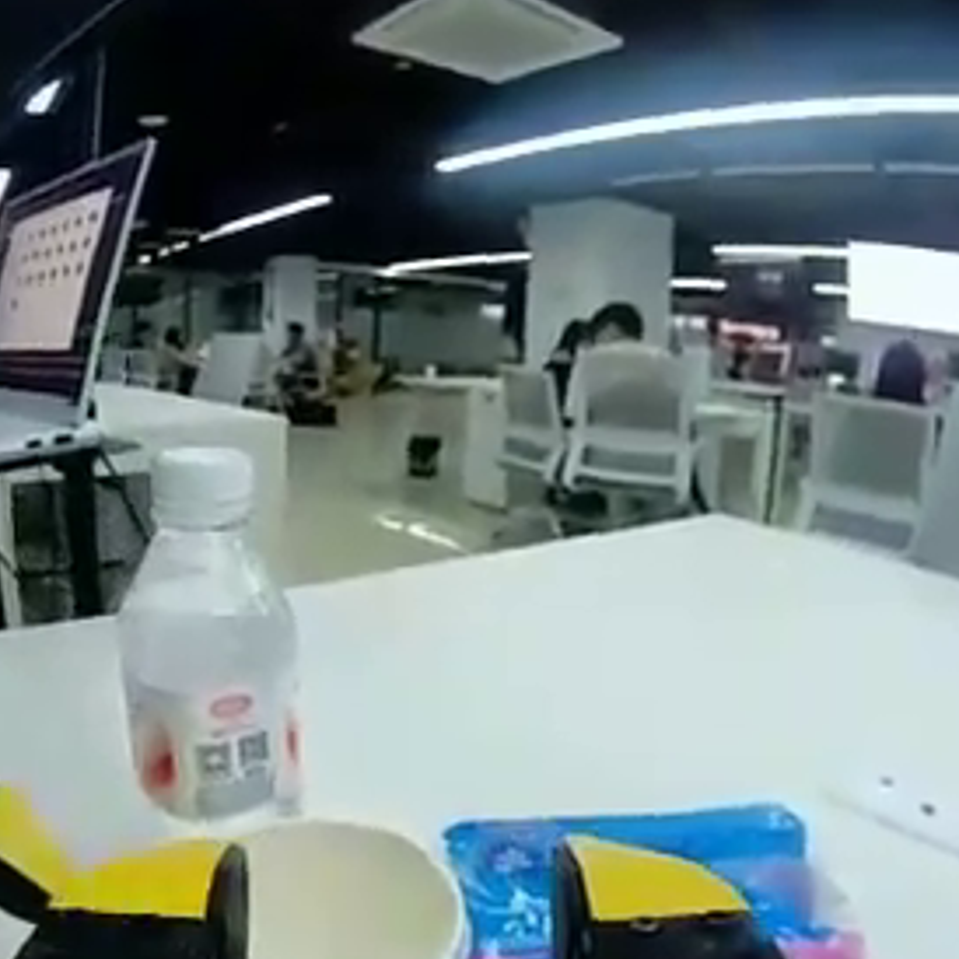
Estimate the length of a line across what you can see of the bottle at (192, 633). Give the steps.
Real size ≈ 5.6 cm
Edge pixels: (119, 636), (294, 630)
Apparent size = sqrt((294 - 119)^2 + (636 - 630)^2) = 175 px
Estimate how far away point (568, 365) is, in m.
3.090
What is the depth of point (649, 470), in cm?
264.1
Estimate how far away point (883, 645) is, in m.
0.522
